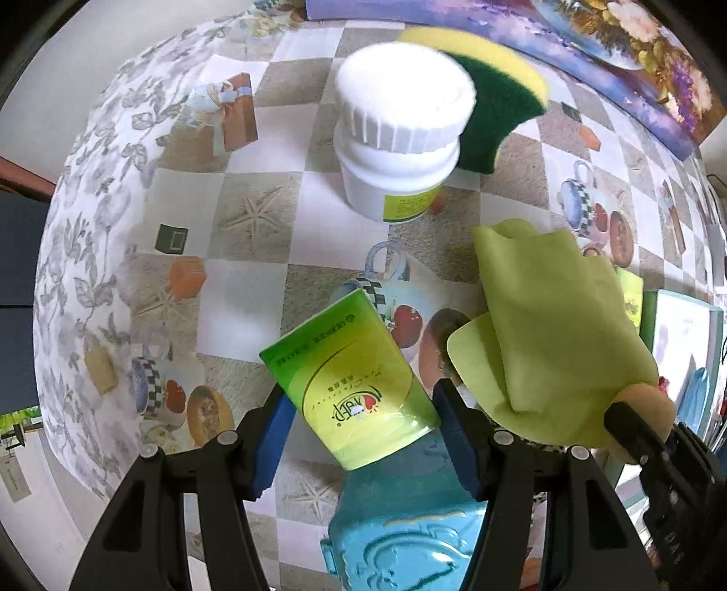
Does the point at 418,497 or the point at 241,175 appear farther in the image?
the point at 241,175

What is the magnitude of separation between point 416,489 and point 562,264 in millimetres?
130

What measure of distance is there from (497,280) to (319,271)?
10.7 cm

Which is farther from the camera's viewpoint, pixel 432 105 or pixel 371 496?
pixel 371 496

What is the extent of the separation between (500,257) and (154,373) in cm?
24.8

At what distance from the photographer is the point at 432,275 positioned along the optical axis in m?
0.172

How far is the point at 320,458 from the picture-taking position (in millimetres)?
174

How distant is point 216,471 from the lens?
0.061 m

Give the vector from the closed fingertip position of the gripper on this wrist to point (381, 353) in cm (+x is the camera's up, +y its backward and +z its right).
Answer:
(2.0, 3.2, 0.7)

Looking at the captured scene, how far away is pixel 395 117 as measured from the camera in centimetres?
7.1

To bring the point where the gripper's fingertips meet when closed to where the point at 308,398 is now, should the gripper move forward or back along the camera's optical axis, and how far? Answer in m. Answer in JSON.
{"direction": "back", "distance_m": 0.033}

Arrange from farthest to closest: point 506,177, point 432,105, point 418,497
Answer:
point 506,177, point 418,497, point 432,105

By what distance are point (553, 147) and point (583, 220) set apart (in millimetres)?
68

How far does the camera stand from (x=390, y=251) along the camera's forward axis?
0.173 meters

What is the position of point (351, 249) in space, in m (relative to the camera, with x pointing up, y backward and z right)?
(0.040, -0.173, -0.007)

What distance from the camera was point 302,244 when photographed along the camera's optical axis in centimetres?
17.4

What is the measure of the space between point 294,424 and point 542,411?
15.8cm

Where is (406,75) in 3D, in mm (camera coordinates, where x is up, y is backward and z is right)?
(83, -70, 15)

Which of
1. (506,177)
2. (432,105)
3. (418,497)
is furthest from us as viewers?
(506,177)

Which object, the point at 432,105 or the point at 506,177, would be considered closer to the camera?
the point at 432,105

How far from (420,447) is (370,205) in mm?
141

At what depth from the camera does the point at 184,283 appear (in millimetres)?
170

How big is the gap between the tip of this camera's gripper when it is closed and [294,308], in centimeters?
7.1

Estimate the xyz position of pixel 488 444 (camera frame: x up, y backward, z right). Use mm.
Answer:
(-41, -74, 39)

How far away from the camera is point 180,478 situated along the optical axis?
0.197 feet

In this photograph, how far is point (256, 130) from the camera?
0.566 ft

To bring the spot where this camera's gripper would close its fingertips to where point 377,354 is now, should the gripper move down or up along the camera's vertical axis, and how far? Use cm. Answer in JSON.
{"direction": "up", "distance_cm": 2.0}
